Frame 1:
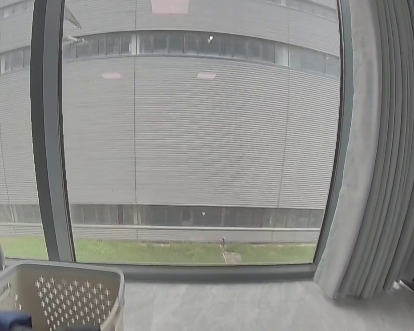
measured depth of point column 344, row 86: 119.4 cm
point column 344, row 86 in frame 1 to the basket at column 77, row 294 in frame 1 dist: 153.8 cm
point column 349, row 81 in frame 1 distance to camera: 116.6 cm
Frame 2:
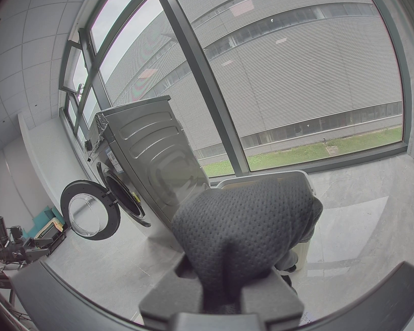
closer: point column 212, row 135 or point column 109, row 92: point column 212, row 135
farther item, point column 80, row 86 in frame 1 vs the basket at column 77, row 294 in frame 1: point column 80, row 86 in frame 1
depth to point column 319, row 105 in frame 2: 64.1 cm
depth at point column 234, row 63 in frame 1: 111.3 cm
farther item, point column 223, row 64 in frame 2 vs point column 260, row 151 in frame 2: point column 260, row 151 in frame 2
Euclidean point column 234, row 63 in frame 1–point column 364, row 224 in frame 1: 95.2 cm
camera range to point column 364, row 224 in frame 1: 96.9 cm
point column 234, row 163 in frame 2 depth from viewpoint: 98.6 cm
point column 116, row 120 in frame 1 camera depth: 104.4 cm
